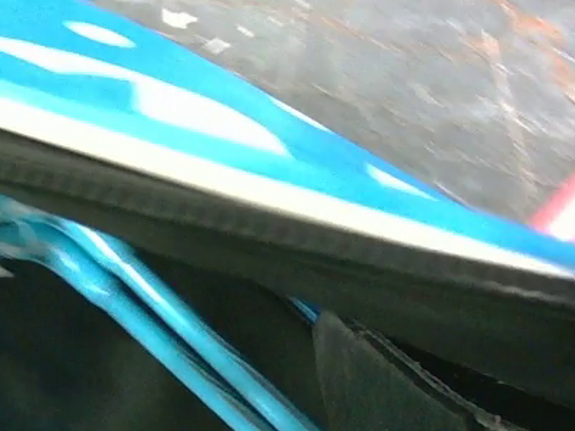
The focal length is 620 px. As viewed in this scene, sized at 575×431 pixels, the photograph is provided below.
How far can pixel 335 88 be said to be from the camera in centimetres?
25.0

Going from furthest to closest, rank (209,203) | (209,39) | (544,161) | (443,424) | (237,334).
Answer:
(209,39), (544,161), (237,334), (209,203), (443,424)

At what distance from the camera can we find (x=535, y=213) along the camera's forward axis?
9.20 inches

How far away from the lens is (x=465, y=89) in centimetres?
24.6

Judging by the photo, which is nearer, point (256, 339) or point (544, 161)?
point (256, 339)

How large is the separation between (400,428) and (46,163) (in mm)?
70

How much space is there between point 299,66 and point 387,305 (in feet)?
0.505

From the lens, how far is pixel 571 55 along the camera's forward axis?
246mm

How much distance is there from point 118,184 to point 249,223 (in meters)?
0.023

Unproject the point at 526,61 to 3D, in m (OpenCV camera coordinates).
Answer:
(0.084, -0.055, 0.247)

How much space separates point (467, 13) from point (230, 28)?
90 millimetres

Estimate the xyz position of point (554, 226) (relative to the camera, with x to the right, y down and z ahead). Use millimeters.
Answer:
(84, 4, 222)

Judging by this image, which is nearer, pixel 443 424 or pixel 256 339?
pixel 443 424

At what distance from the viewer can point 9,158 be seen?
0.099 meters

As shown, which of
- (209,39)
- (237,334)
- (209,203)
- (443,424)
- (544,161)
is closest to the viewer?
(443,424)

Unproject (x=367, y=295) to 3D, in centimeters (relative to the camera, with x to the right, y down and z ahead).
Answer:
(1.4, 1.5, 11.8)

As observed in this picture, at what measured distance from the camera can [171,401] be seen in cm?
21.6

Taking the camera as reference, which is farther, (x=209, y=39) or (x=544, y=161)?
(x=209, y=39)

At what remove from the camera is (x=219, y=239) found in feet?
0.351

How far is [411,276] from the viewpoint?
0.110m

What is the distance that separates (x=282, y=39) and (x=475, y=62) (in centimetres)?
7.2

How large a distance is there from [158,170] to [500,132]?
0.558ft

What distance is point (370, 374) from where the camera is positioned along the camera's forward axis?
10.9 centimetres
